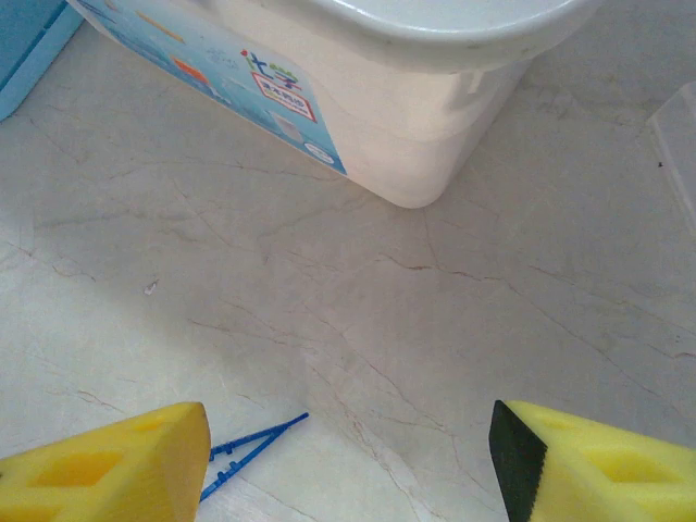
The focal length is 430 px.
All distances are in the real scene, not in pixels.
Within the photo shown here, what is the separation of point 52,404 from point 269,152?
0.196 meters

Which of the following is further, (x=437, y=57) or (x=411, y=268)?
(x=411, y=268)

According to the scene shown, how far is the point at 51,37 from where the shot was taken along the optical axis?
0.989 feet

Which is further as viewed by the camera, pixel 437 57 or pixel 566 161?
pixel 566 161

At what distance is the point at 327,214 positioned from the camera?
0.828 ft

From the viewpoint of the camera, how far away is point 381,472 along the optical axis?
218 millimetres

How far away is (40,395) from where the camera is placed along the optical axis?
9.84 inches

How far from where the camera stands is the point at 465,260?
9.30 inches

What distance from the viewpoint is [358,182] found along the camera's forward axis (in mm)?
240

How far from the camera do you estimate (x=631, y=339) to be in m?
0.217

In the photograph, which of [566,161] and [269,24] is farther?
[566,161]

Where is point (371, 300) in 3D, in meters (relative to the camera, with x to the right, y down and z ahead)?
(0.016, 0.021, 0.238)

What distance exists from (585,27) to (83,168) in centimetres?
33.1

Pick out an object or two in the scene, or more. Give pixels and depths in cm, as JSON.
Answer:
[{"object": "table", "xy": [435, 305], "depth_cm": 23.3}, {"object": "tabletop", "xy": [435, 326], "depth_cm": 23.1}]

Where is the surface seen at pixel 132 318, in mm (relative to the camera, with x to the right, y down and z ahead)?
(-126, 33, 253)

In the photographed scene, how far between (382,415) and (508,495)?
0.143 meters

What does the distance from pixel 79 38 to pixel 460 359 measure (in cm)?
33.9

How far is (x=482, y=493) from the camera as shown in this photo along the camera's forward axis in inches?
8.28
